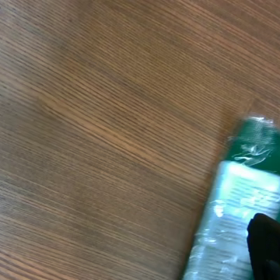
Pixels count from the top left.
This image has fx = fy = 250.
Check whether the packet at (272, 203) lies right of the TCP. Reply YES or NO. YES
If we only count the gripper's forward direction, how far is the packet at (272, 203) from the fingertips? 11.1 centimeters
